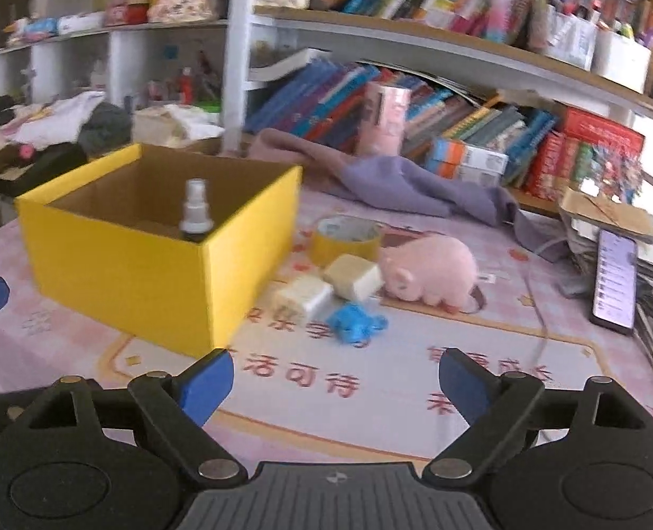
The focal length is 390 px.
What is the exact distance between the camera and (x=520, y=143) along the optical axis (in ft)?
2.309

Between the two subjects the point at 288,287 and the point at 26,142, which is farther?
the point at 26,142

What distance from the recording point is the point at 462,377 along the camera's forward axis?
0.350ft

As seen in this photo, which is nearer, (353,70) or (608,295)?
(608,295)

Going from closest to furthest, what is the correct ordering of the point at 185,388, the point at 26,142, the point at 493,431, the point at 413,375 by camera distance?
the point at 493,431 → the point at 185,388 → the point at 413,375 → the point at 26,142

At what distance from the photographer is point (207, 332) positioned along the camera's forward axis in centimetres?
30.5

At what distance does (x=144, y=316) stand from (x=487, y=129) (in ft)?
2.277

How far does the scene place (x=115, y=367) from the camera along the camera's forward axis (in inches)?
11.79

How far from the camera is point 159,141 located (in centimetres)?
62.7

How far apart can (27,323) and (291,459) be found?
0.983 ft

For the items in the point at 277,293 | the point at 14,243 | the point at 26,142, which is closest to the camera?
the point at 277,293

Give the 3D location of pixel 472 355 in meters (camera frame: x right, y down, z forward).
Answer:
(0.146, 0.091, 0.371)

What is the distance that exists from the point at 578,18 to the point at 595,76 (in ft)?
0.366

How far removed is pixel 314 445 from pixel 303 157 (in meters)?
0.521

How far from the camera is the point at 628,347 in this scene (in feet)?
1.295

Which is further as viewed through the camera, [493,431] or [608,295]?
[608,295]

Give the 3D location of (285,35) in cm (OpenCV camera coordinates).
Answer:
(-10.8, -58.7, 88.2)

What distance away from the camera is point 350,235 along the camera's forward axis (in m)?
0.526

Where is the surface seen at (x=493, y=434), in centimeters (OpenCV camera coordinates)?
(3.1, 3.2, 6.4)

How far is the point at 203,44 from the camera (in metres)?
0.962

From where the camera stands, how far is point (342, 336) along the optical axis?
0.361 meters

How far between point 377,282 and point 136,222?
1.140 ft

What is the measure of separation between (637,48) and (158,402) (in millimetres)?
828
